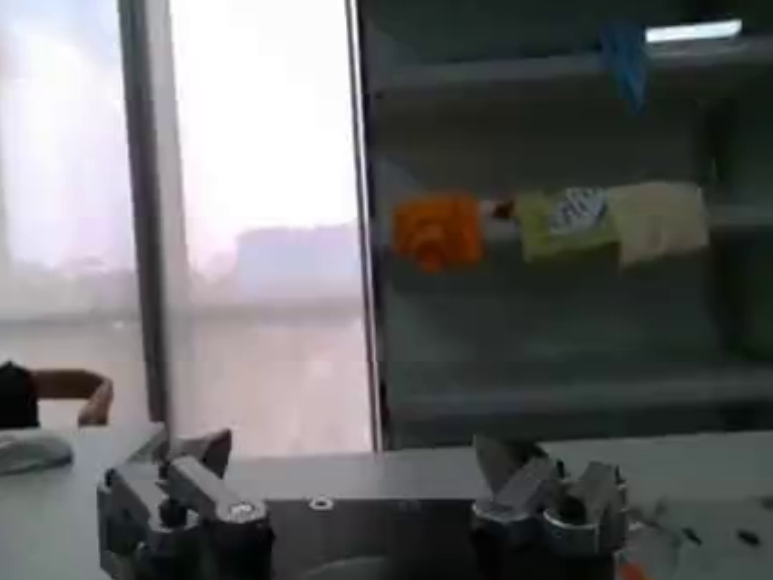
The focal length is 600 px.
depth reading for the cloth at [657, 212]: 4.0 feet
the cloth at [657, 212] physical width: 0.6 feet
